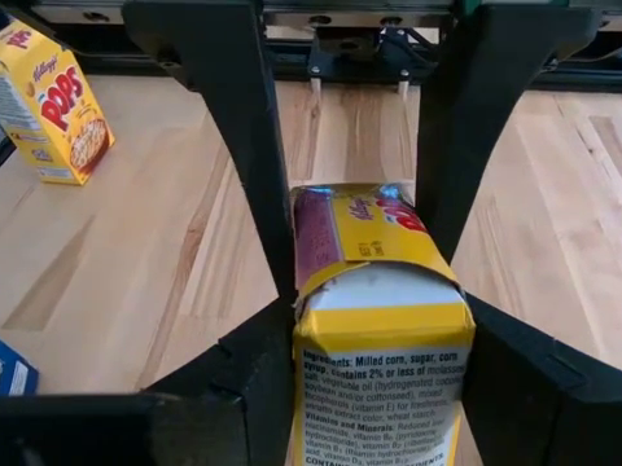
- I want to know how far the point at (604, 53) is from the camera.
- 138 millimetres
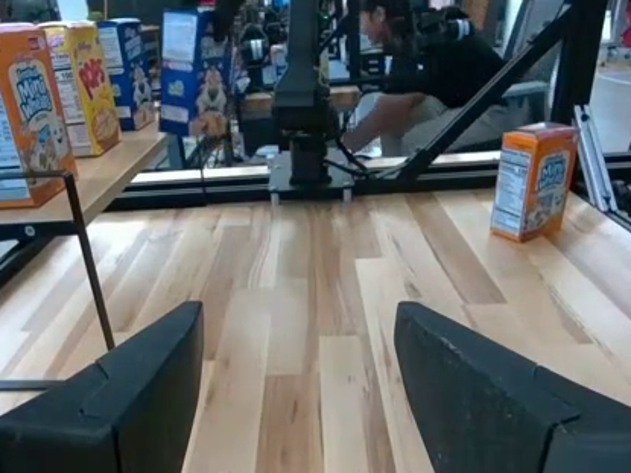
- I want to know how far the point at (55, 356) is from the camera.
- 417 millimetres
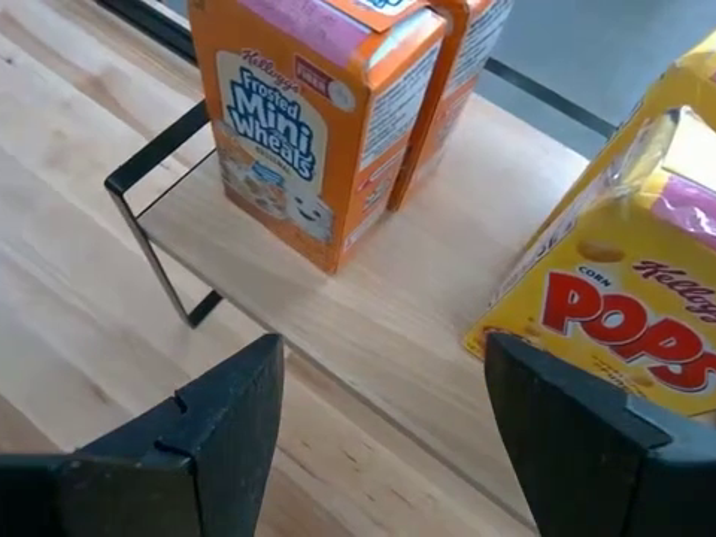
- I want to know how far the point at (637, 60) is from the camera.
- 1837 millimetres
